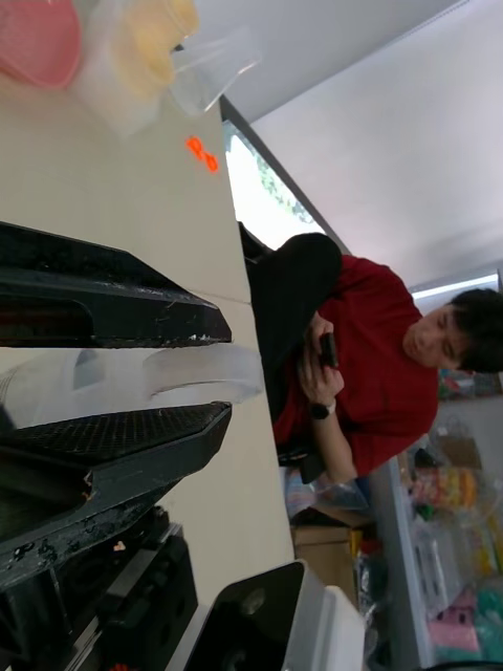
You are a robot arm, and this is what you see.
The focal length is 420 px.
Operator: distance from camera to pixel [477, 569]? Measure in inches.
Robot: Approx. 52.8 inches
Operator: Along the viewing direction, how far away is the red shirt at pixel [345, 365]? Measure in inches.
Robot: Approx. 37.4 inches
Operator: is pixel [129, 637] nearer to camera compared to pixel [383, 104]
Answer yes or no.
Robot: Yes
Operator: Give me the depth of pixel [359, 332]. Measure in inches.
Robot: Approx. 37.5 inches
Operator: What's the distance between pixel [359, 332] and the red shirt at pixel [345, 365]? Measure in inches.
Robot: Approx. 3.2 inches
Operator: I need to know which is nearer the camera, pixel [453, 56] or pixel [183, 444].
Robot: Pixel [183, 444]
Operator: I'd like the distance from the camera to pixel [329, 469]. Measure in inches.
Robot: Approx. 37.3 inches
